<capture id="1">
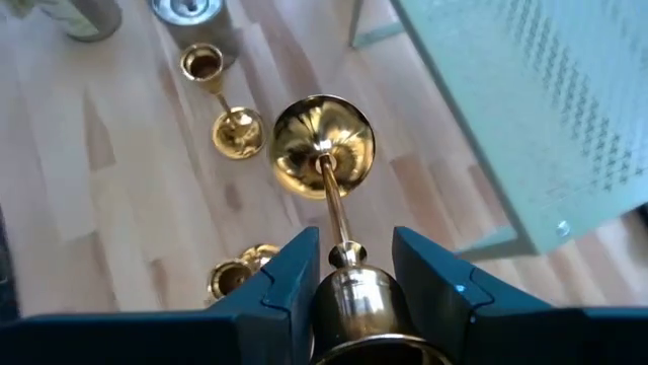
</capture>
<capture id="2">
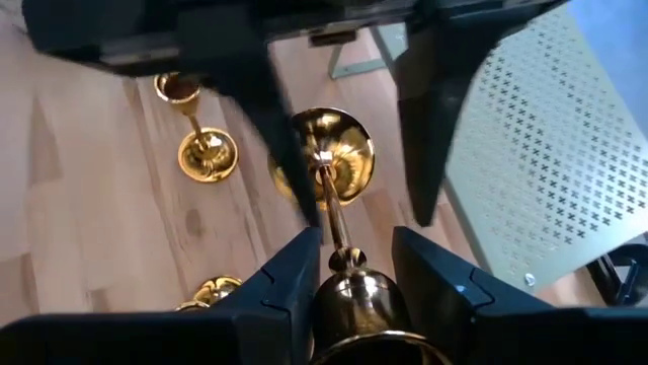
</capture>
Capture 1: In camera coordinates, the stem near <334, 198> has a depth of 14 centimeters.
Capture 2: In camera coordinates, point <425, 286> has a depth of 8 centimeters.
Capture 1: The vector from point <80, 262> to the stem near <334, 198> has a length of 38 centimeters.
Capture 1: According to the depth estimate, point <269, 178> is 40 centimeters from the camera.
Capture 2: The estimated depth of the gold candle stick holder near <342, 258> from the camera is 10 centimeters.
